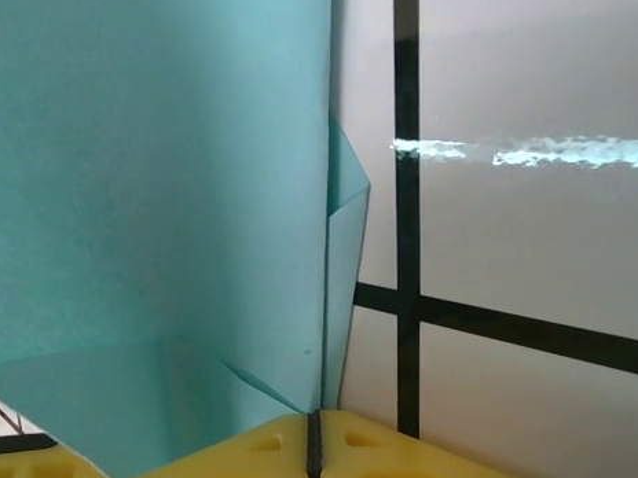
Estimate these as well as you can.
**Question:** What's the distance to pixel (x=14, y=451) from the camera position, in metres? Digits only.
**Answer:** 0.124

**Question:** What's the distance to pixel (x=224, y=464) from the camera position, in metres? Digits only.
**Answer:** 0.071

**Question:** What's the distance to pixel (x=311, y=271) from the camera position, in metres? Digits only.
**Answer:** 0.089

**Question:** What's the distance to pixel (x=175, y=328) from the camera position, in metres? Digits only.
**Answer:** 0.103

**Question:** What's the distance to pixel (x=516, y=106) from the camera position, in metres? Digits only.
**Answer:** 0.065

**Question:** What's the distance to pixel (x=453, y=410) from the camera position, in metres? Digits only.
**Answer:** 0.079

